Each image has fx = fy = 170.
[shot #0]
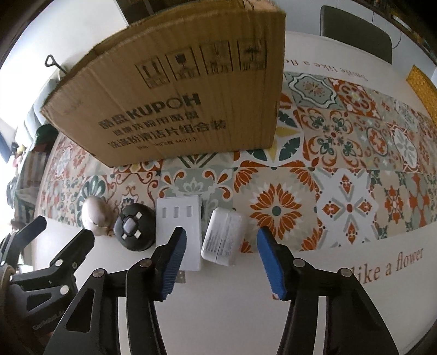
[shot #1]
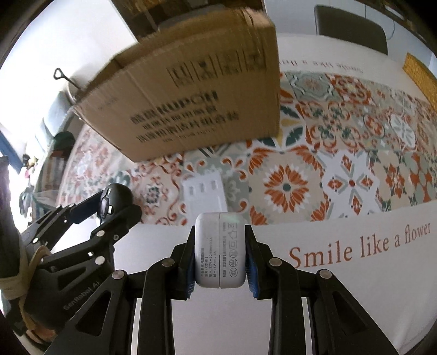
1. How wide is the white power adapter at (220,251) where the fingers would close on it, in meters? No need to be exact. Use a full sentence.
The white power adapter at (220,251) is approximately 0.03 m in width.
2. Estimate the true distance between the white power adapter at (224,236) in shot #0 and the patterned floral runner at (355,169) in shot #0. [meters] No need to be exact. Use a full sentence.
The segment joining the white power adapter at (224,236) in shot #0 and the patterned floral runner at (355,169) in shot #0 has a length of 0.18 m.
